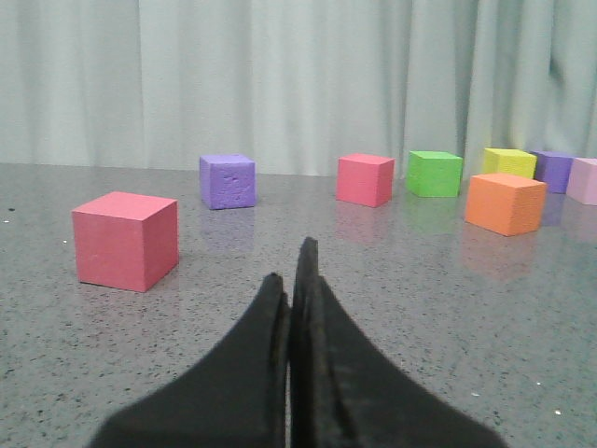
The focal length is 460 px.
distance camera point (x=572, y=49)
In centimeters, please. roughly 76.8 cm
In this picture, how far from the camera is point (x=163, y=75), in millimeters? roughly 735 mm
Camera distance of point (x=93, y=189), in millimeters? roughly 639 mm
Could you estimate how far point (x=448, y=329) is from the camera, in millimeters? roughly 332 mm
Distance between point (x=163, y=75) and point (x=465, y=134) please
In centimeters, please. roughly 51.3 cm
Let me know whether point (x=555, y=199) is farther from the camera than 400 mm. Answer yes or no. yes
